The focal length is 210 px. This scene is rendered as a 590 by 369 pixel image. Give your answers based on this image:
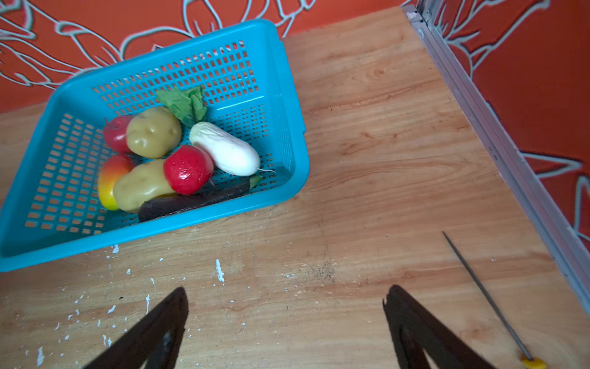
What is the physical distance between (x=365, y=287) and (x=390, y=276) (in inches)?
1.24

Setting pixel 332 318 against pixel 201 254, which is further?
pixel 201 254

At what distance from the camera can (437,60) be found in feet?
1.23

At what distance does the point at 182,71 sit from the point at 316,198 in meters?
0.28

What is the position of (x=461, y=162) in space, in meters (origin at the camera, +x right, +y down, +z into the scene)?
(0.231, -0.019, 0.274)

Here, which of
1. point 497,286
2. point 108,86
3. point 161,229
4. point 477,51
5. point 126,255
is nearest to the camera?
point 161,229

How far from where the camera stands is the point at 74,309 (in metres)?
0.29

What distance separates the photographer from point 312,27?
17.91 inches

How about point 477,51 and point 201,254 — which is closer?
point 201,254

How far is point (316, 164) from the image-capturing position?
0.31 m

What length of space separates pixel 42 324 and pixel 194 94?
1.239 feet

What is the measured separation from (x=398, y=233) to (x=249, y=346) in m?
0.21

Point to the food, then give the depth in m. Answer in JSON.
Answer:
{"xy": [153, 132], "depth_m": 0.316}

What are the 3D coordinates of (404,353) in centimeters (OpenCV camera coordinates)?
(4.6, 6.5, 8.1)

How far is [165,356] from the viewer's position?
0.08 meters

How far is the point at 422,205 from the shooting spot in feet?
0.86

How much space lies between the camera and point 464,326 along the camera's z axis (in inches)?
8.27

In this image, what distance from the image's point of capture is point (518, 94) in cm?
30.4
